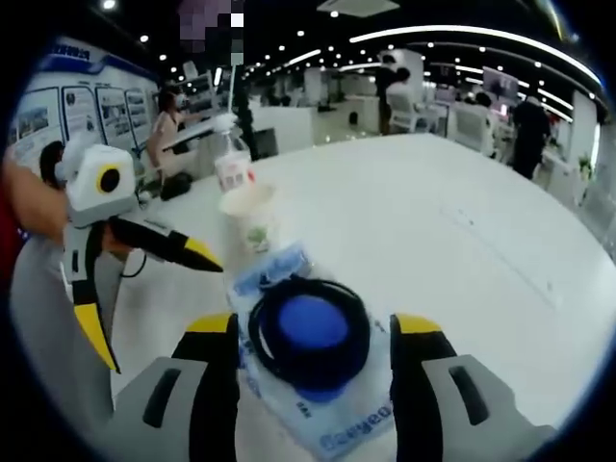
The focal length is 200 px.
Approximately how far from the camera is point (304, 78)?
389.3cm

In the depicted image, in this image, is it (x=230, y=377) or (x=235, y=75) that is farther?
(x=235, y=75)

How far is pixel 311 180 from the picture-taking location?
17.08 inches

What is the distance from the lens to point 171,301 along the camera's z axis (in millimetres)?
206

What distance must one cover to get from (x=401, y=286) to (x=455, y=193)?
0.291m

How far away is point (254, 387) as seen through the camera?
5.26 inches

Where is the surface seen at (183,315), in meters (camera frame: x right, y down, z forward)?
(-0.153, 0.105, 0.192)

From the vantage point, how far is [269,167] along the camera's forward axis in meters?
0.523

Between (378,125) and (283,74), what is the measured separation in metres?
2.512

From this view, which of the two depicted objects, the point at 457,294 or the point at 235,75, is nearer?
the point at 457,294

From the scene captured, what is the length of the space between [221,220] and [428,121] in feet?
10.307

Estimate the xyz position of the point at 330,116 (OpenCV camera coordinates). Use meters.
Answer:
(0.443, -2.666, 4.422)

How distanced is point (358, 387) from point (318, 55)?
5.516 meters

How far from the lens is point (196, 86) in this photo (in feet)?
9.924

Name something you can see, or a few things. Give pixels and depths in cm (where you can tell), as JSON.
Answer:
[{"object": "cup", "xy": [250, 219], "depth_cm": 21.2}, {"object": "cable", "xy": [308, 332]}]

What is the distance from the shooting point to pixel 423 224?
11.34 inches

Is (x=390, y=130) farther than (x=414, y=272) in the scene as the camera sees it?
Yes

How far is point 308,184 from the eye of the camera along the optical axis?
422 mm
